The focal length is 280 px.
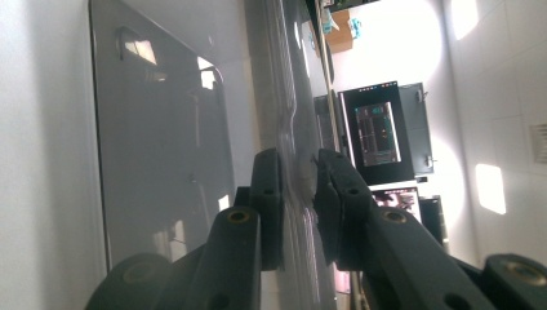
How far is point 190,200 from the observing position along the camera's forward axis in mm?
213

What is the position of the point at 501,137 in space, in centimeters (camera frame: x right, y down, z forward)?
(246.8, -18.2, 300.8)

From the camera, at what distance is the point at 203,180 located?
0.23 metres

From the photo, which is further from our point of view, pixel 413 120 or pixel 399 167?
pixel 413 120

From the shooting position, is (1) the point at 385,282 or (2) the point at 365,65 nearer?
(1) the point at 385,282

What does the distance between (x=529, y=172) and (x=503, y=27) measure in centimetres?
145.2

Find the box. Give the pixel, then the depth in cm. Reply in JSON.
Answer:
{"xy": [161, 149], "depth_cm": 19.0}

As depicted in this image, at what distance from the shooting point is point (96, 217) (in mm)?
135

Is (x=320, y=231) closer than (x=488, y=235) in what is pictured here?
Yes

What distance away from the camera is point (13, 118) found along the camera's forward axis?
0.353ft

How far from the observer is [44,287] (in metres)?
0.11

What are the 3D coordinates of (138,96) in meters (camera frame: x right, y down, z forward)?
(-0.084, -0.036, 0.175)

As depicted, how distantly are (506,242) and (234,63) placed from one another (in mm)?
4038

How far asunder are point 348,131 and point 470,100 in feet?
8.76

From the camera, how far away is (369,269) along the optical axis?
6.8 centimetres

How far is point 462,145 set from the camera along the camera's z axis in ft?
12.13

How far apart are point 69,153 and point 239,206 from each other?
100 millimetres

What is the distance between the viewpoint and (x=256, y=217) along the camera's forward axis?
0.226ft
